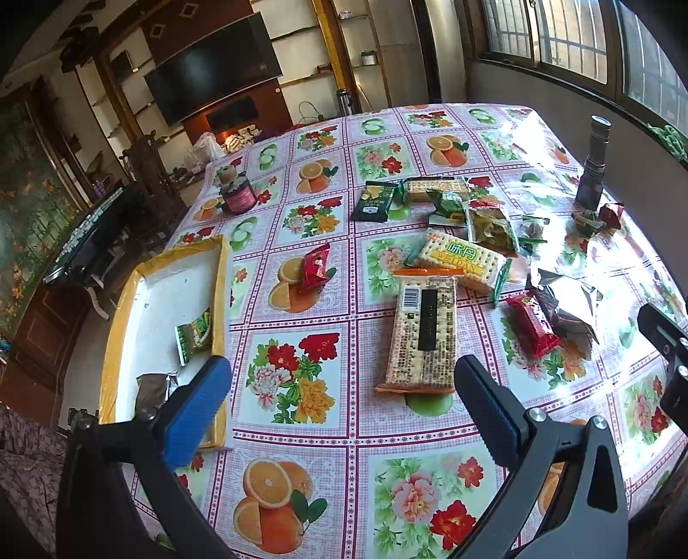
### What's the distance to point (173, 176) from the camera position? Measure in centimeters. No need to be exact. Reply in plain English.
The picture puts point (173, 176) at a depth of 222 centimeters.

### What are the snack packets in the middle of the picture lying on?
They are on a table covered with a cloth printed with fruit and flowers.

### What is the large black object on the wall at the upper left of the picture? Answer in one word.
Television

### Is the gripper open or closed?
Open

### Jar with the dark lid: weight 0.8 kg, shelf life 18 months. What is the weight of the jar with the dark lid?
0.8 kg

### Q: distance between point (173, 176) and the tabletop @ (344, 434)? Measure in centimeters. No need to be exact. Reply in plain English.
The straight-line distance between point (173, 176) and the tabletop @ (344, 434) is 298 centimeters.

